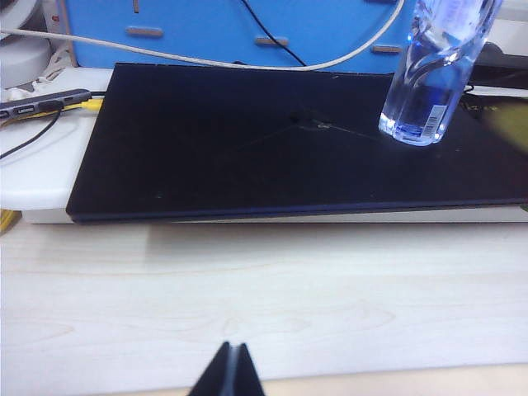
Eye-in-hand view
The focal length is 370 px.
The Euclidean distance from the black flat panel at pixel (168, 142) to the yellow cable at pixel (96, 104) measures 13.7 centimeters.
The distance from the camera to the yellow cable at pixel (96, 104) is 37.1 centimeters.
